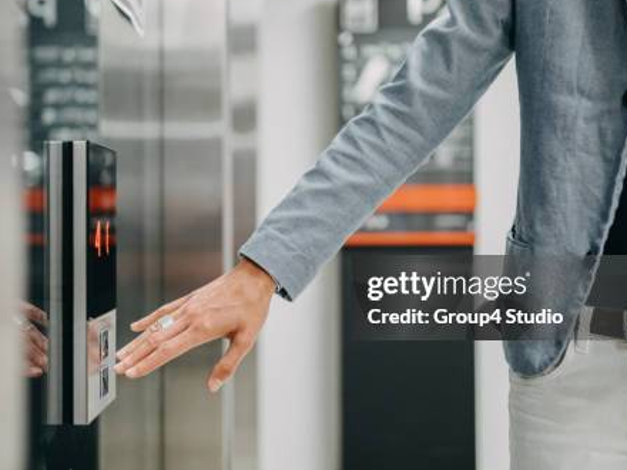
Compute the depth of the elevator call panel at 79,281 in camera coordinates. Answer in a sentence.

It's about 4.1 ft away.

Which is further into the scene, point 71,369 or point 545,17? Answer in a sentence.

Point 545,17 lies farther out.

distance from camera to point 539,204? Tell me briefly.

About 5.1 ft from the camera.

